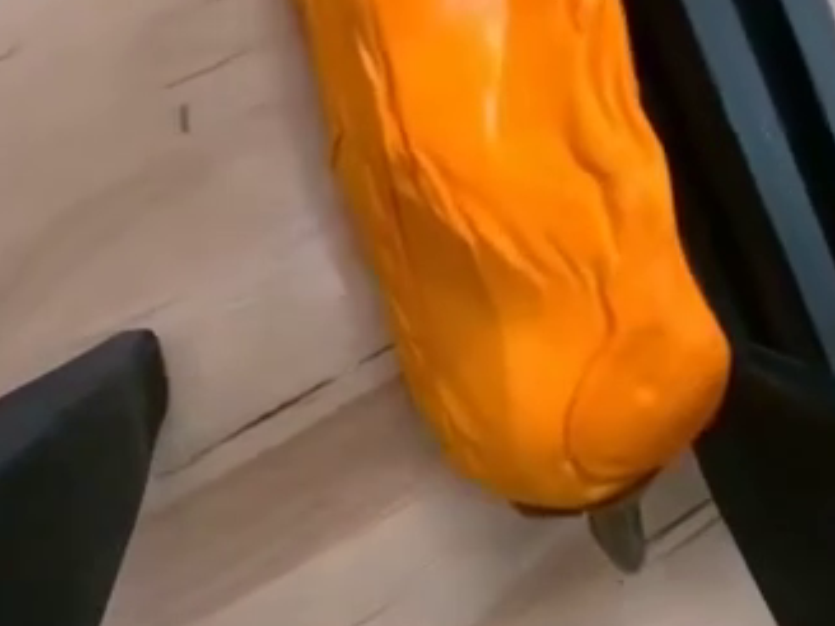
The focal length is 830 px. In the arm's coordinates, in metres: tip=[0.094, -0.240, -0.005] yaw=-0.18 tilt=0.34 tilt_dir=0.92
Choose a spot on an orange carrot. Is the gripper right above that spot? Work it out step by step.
Orange carrot: at (505, 148)
Where the gripper would land: (436, 368)
Offset right in the picture ≈ 0.002 m
Offset up in the picture ≈ 0.029 m
Picture right, in the arm's axes = (cos(yaw), sin(yaw)) = (cos(-0.18), sin(-0.18)) = (0.984, -0.179)
Picture up, in the arm's axes = (-sin(yaw), cos(yaw)) = (0.179, 0.984)
Move = offset right * picture right + offset up * picture up = 0.002 * (0.984, -0.179) + 0.029 * (0.179, 0.984) = (0.007, 0.028) m
New position = tip + move = (0.094, -0.240) + (0.007, 0.028) = (0.101, -0.212) m
Length of the move = sqrt(0.007^2 + 0.028^2) = 0.029 m
Lined up (within 0.02 m)? 0.029 >= 0.02, so no
